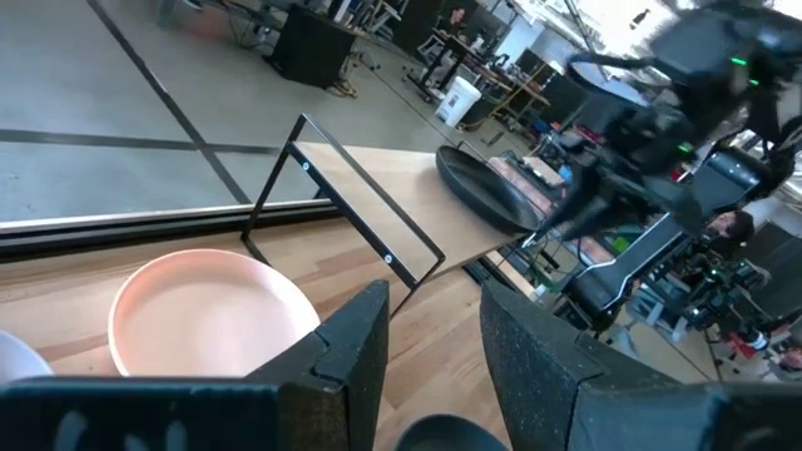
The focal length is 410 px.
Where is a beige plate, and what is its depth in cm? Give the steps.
Pixel: (209, 313)
Endpoints: (110, 313), (316, 313)
Apparent size = 316 - 110 = 206 px
Physical size ≈ 18.1 cm
Distance = focal length × physical size / apparent size = 410 × 18.1 / 206 = 36.0 cm
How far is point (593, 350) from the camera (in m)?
0.07
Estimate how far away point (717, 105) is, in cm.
35.2
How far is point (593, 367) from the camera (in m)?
0.06
